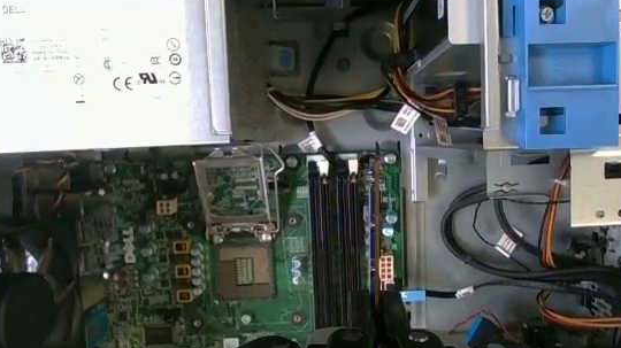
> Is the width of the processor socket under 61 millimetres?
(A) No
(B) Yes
B
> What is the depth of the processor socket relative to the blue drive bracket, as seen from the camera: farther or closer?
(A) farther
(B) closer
A
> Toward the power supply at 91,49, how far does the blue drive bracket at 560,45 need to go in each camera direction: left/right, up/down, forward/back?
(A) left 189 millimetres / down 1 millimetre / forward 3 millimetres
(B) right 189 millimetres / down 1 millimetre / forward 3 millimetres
A
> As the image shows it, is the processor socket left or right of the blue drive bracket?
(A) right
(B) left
B
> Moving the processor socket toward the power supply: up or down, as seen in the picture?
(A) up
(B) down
A
